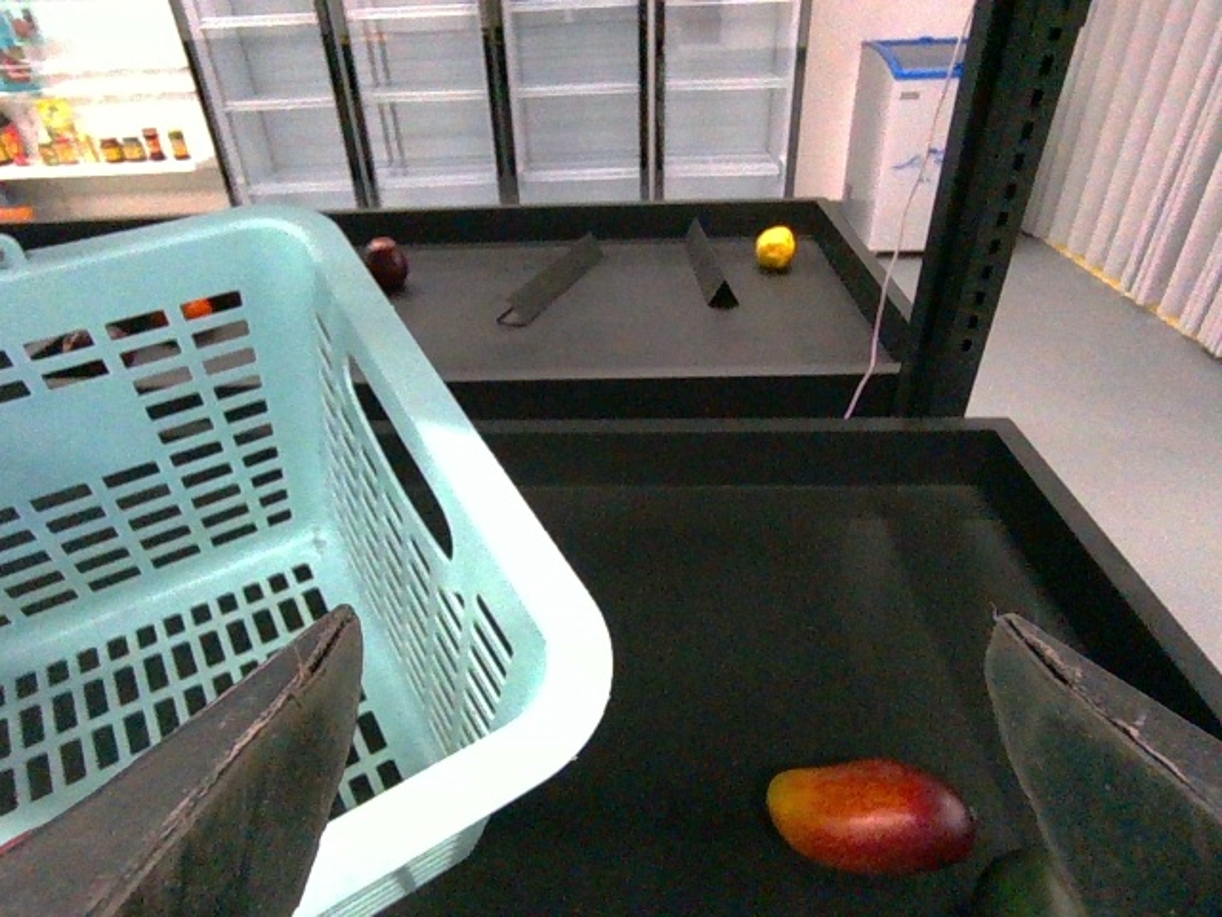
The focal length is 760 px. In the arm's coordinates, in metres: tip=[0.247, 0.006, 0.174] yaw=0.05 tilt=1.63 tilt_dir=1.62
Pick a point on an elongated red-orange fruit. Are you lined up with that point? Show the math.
Elongated red-orange fruit: at (875, 812)
Going straight down, the gripper lands: below the picture
Error right in the picture ≈ 0.143 m
Error up in the picture ≈ 0.236 m
Picture right, in the arm's axes = (cos(yaw), sin(yaw)) = (cos(0.05), sin(0.05)) = (0.999, 0.050)
Picture up, in the arm's axes = (-sin(yaw), cos(yaw)) = (-0.050, 0.999)
Move = error right × picture right + error up × picture up = 0.143 × (0.999, 0.050) + 0.236 × (-0.050, 0.999) = (0.131, 0.243) m
Target = tip + move = (0.247, 0.006) + (0.131, 0.243) = (0.378, 0.249) m
Length of the move = √(0.131² + 0.243²) = 0.276 m
Lined up (within 0.02 m)? 0.276 ≥ 0.02, so no
